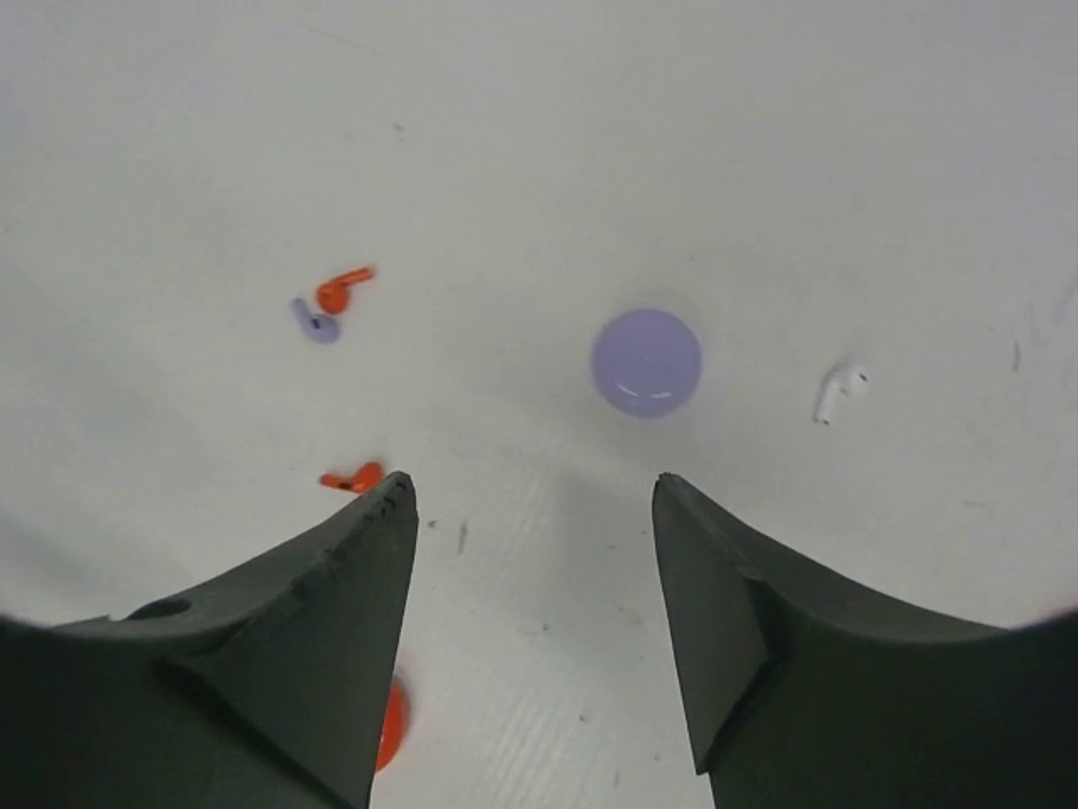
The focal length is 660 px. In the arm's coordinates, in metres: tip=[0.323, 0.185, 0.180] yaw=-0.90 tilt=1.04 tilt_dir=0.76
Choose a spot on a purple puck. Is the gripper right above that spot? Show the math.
Purple puck: at (645, 358)
Spot straight below the gripper: (587, 499)
Gap right in the image: about 0.028 m
Gap up in the image: about 0.063 m
Image right, in the arm's axes = (cos(yaw), sin(yaw)) = (cos(-0.90), sin(-0.90)) = (0.622, -0.783)
Image up, in the arm's axes = (-sin(yaw), cos(yaw)) = (0.783, 0.622)
Move = gap right * image right + gap up * image up = 0.028 * (0.622, -0.783) + 0.063 * (0.783, 0.622) = (0.067, 0.017) m
Target = tip + move = (0.323, 0.185) + (0.067, 0.017) = (0.390, 0.202) m
Distance to move = sqrt(0.067^2 + 0.017^2) = 0.069 m
Lined up (within 0.02 m)? 0.069 >= 0.02, so no
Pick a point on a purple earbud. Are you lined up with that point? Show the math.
Purple earbud: at (320, 327)
Spot straight below the gripper: (587, 499)
Gap right in the image: about -0.134 m
Gap up in the image: about 0.086 m
Image right, in the arm's axes = (cos(yaw), sin(yaw)) = (cos(-0.90), sin(-0.90)) = (0.622, -0.783)
Image up, in the arm's axes = (-sin(yaw), cos(yaw)) = (0.783, 0.622)
Move = gap right * image right + gap up * image up = -0.134 * (0.622, -0.783) + 0.086 * (0.783, 0.622) = (-0.016, 0.158) m
Target = tip + move = (0.323, 0.185) + (-0.016, 0.158) = (0.307, 0.343) m
Distance to move = sqrt((-0.016)^2 + 0.158^2) = 0.159 m
Lined up (within 0.02 m)? 0.159 >= 0.02, so no
